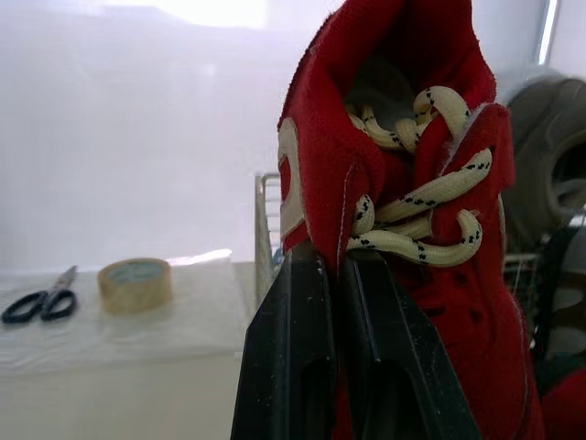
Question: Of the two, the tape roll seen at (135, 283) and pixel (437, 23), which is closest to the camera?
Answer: Pixel (437, 23) is the nearer one.

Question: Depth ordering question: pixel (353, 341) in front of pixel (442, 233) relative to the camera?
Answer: Yes

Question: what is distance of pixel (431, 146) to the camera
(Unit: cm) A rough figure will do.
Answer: Depth: 10 cm.

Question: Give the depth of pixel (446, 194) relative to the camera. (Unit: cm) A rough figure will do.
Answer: Roughly 9 cm from the viewpoint.

